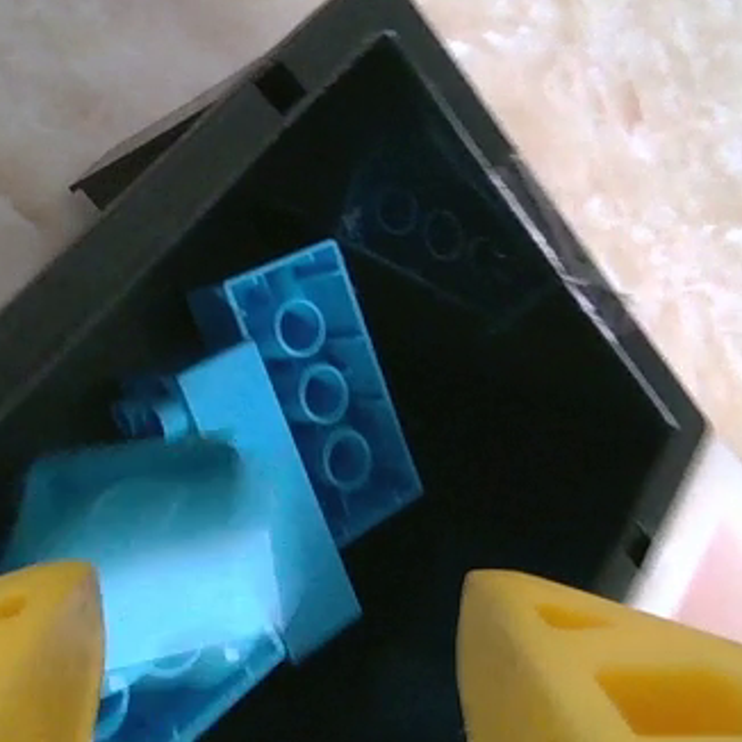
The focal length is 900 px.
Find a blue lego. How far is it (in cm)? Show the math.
Position in the image: (294, 308)
Endpoints: (260, 266), (365, 530)
Apparent span = sqrt((365 - 260)^2 + (530 - 266)^2) = 284 px
True span ≈ 6.1 cm
Depth = focal length * true span / apparent span = 900 * 6.1 / 284 = 19.3 cm
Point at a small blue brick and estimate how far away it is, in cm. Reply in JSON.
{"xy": [151, 720], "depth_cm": 15.0}
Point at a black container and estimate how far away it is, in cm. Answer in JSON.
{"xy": [551, 429], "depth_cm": 19.6}
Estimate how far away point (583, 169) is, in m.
0.297
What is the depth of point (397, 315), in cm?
20.5
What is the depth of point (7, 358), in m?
0.116
